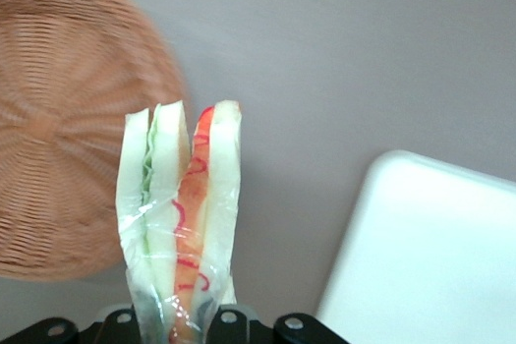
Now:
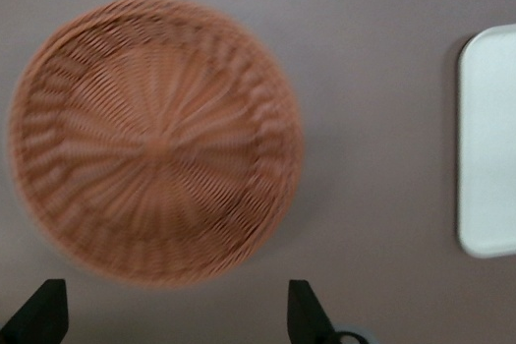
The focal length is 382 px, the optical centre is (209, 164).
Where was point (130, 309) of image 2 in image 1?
out of view
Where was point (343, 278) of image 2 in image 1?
hidden
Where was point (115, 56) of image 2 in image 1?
[38, 18]
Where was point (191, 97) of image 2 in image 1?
[97, 92]
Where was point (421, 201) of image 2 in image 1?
[285, 293]
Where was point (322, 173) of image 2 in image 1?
hidden
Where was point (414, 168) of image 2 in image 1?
[291, 257]
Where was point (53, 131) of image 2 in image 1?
out of view
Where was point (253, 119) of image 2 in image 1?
hidden
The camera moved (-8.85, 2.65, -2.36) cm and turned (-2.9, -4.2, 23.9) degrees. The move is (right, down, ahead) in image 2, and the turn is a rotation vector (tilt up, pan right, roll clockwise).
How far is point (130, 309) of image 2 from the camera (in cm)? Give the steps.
Same point in image 1: out of view, so can't triangulate
Depth ≈ 47.8 cm
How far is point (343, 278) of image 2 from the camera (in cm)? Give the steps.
Same point in image 1: hidden, so can't triangulate
Depth ≈ 47.5 cm
